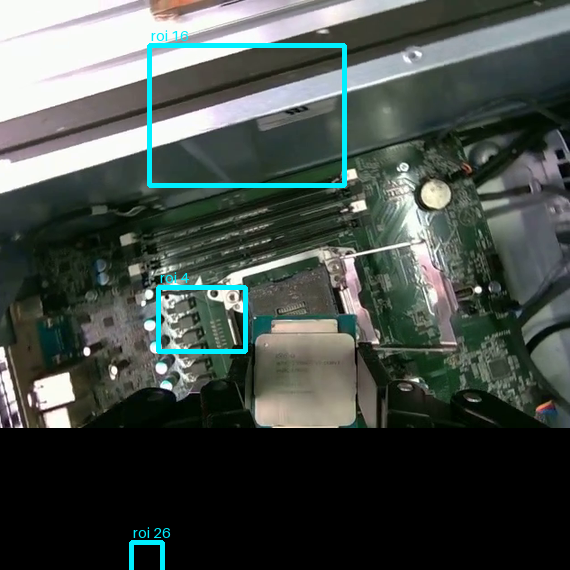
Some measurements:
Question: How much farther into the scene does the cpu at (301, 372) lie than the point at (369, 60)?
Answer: 5.3 cm

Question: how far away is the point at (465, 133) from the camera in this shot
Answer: 25.9 cm

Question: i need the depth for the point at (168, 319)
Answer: 23.8 cm

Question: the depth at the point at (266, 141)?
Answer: 16.0 cm

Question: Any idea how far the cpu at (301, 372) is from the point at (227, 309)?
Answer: 9.6 cm

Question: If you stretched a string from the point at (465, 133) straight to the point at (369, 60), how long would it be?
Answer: 19.7 cm

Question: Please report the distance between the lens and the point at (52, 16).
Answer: 26.8 cm

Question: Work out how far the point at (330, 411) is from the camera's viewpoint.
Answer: 14.6 cm

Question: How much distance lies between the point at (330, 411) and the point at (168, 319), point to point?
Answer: 13.4 cm

